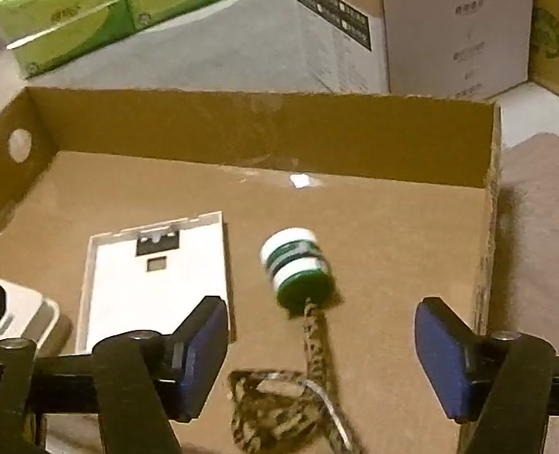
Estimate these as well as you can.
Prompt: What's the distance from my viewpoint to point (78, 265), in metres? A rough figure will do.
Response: About 0.36 metres

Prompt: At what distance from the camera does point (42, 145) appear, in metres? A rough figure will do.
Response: About 0.43 metres

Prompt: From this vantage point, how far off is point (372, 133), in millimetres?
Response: About 334 millimetres

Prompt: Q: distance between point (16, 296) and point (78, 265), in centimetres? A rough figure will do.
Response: About 6 centimetres

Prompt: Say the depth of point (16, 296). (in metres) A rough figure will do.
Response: About 0.30 metres

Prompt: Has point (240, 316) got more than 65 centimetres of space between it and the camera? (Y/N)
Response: N

